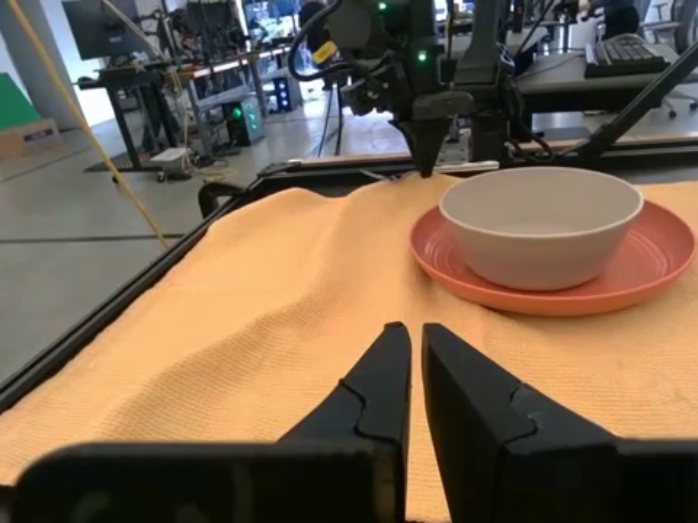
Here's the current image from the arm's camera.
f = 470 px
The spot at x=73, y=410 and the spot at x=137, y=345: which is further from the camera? The spot at x=137, y=345.
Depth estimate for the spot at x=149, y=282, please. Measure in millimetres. About 533mm.
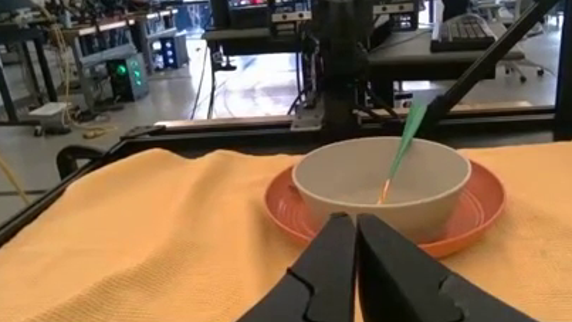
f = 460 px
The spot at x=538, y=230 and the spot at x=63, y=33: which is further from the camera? The spot at x=63, y=33.
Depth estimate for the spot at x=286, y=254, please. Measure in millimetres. About 434mm.
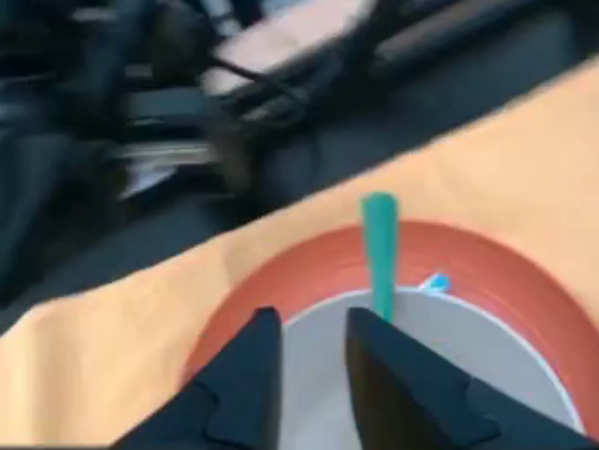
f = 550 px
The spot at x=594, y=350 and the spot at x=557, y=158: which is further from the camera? The spot at x=557, y=158.
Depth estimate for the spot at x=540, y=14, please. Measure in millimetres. About 471mm.
